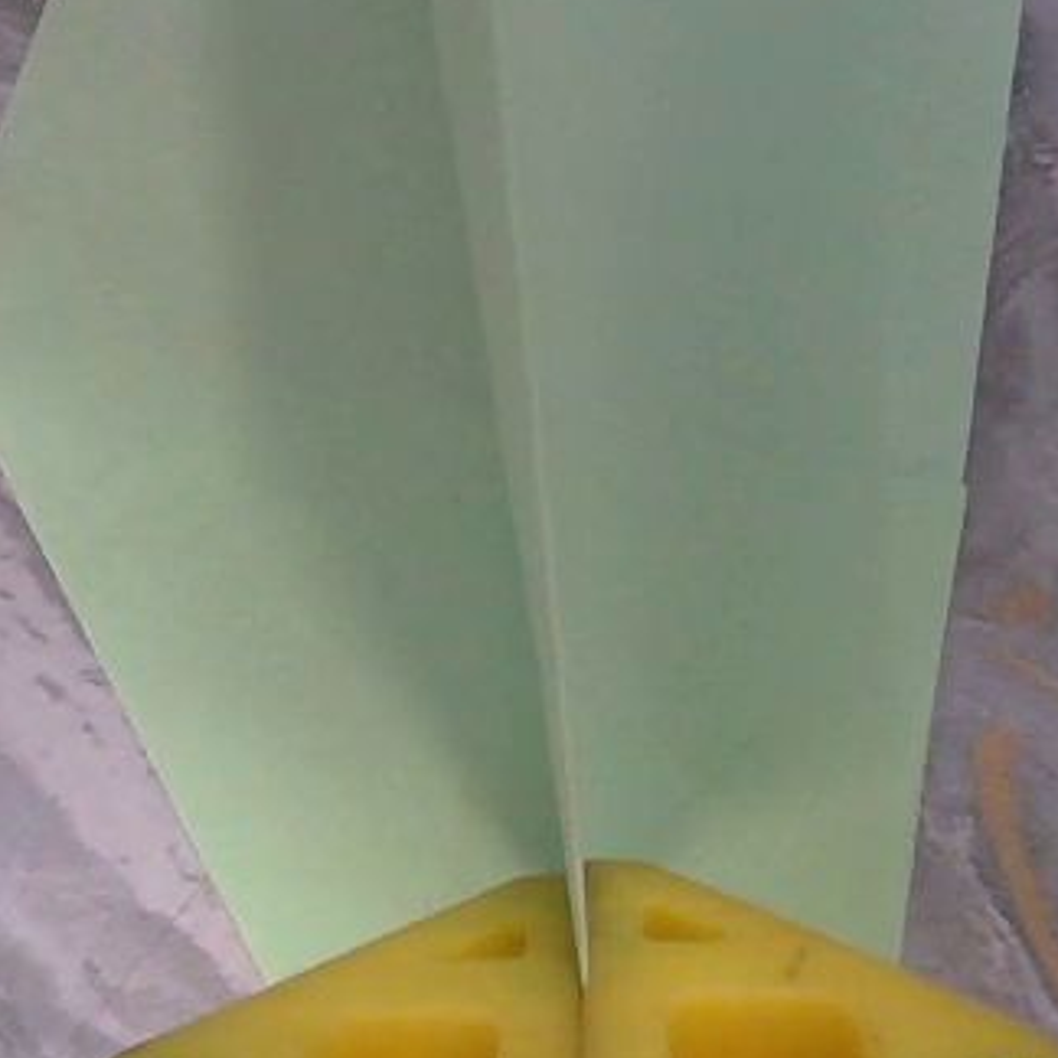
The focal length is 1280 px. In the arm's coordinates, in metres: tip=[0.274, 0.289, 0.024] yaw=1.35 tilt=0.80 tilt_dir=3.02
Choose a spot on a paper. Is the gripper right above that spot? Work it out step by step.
Paper: at (729, 256)
Going straight down, the gripper lands at: (593, 933)
Error right in the image: about 0.014 m
Error up in the image: about 0.056 m
Image right, in the arm's axes = (cos(yaw), sin(yaw)) = (cos(1.35), sin(1.35)) = (0.219, 0.976)
Image up, in the arm's axes = (-sin(yaw), cos(yaw)) = (-0.976, 0.219)
Move = error right * image right + error up * image up = 0.014 * (0.219, 0.976) + 0.056 * (-0.976, 0.219) = (-0.052, 0.026) m
New position = tip + move = (0.274, 0.289) + (-0.052, 0.026) = (0.222, 0.315) m
Distance to move = sqrt((-0.052)^2 + 0.026^2) = 0.058 m
Lined up (within 0.02 m)? 0.058 >= 0.02, so no
